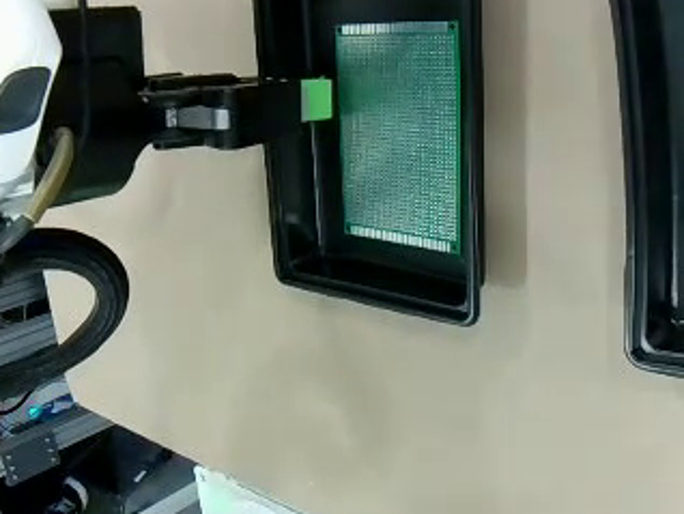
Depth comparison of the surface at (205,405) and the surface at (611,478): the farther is the surface at (205,405).
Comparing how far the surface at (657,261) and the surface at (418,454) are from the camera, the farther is the surface at (418,454).
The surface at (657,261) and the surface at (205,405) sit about 39.9 cm from each other.
